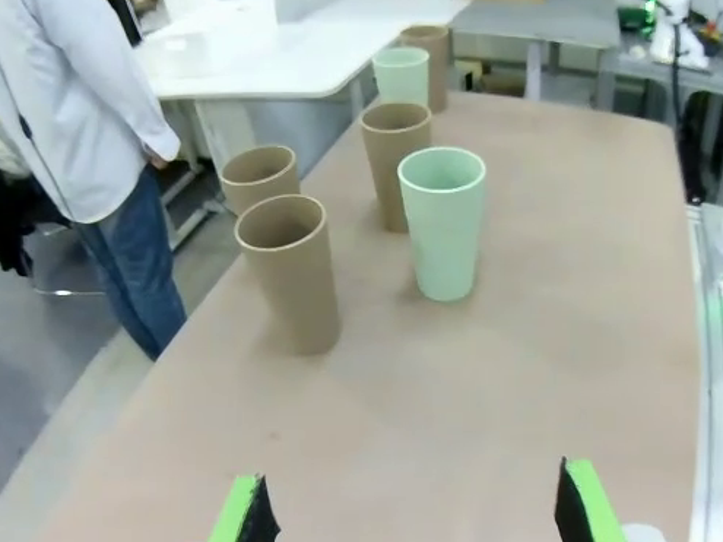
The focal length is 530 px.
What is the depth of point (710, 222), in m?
0.863
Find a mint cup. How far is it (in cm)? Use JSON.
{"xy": [444, 244], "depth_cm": 54.6}
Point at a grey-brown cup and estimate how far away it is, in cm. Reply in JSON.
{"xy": [386, 139], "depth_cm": 60.2}
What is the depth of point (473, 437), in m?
0.491
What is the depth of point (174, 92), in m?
1.312
